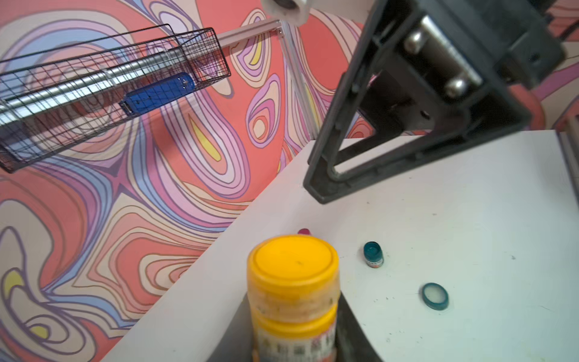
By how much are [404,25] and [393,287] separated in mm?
373

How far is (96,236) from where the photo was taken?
437mm

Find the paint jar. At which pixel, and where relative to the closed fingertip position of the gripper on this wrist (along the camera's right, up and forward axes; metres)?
(292,313), offset (0.001, 0.013, -0.036)

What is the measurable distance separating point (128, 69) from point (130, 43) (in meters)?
0.075

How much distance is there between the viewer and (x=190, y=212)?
0.576 m

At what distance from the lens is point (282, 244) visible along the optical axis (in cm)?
7.9

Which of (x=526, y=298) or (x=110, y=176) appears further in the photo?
(x=110, y=176)

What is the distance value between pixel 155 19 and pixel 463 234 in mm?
795

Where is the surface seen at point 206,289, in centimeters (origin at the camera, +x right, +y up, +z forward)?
(-20.0, -24.8, 48.1)

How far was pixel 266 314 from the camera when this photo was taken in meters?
0.062

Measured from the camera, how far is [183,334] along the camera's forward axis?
1.352 ft

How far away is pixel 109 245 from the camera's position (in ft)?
1.480

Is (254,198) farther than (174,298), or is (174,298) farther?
(254,198)

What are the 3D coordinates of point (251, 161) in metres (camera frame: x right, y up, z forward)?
(-0.139, 0.054, 0.720)

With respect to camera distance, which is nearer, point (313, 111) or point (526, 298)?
point (526, 298)

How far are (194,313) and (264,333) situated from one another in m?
0.484

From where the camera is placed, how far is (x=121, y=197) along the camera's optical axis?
0.466m

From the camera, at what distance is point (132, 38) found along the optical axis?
462 millimetres
